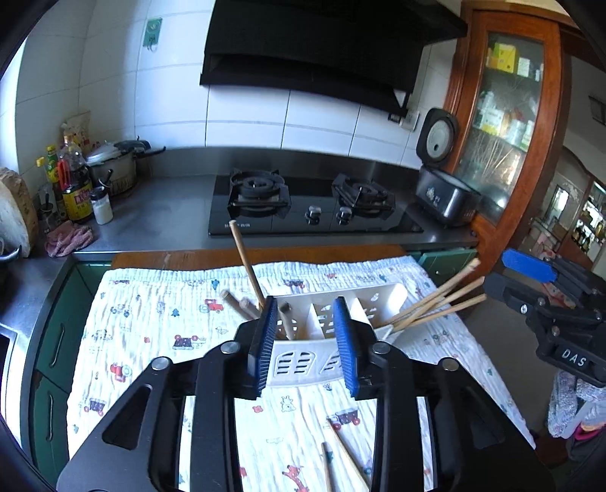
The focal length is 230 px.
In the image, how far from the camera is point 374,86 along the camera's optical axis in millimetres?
822

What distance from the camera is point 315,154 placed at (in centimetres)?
99.5

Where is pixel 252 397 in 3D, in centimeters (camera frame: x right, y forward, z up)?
(-1.8, 6.5, -5.2)

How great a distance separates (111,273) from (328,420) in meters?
0.508

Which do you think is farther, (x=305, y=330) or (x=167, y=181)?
(x=167, y=181)

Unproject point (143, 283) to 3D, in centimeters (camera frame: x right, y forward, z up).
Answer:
(-33.1, 38.7, -8.0)

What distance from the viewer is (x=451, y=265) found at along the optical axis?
86.1 cm

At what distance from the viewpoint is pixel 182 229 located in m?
0.578

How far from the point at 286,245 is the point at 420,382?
559 millimetres

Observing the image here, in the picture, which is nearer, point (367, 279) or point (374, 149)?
point (367, 279)

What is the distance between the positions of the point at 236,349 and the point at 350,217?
0.748 meters

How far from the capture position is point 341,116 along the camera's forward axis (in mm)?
930

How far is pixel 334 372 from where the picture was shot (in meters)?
0.295

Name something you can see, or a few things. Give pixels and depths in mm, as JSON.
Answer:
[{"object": "cartoon-print cloth", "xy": [152, 325], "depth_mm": 324}]

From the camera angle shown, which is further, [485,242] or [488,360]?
[485,242]

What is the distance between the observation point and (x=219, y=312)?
384 millimetres

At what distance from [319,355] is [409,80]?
111.9 cm

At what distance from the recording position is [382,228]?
774mm
